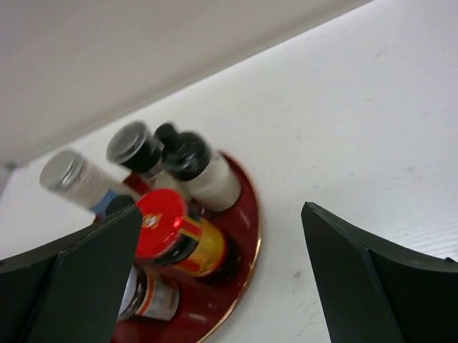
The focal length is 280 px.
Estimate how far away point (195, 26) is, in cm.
51.9
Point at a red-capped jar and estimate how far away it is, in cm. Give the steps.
Position in the image: (179, 239)
Opposite edges: (176, 267), (197, 210)
Size in the image = √((197 − 176)² + (267 − 210)²) = 61 px
Real size ≈ 5.6 cm
Distance = focal length × real size ÷ size in the image = 280 × 5.6 ÷ 61 = 25.7 cm
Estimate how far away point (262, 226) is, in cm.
35.5
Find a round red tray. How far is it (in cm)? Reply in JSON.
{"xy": [205, 306], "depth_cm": 32.8}
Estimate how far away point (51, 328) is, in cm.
7.5
